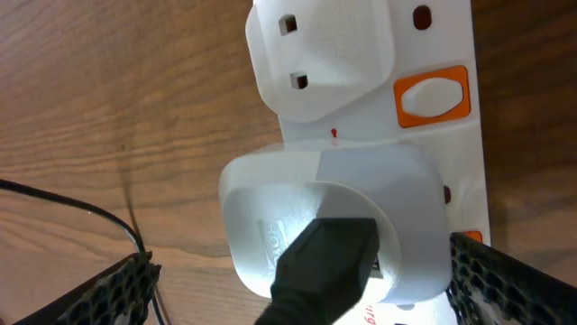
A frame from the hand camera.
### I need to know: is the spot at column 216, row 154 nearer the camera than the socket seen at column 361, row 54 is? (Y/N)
N

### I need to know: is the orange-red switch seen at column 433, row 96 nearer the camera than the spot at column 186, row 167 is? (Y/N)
Y

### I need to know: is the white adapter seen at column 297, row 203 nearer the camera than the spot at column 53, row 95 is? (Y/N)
Y

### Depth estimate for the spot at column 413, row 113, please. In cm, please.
approximately 9.1 centimeters

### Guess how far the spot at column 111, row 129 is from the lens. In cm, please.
approximately 19.3 centimeters

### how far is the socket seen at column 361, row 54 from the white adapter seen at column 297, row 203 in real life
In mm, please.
approximately 49 millimeters

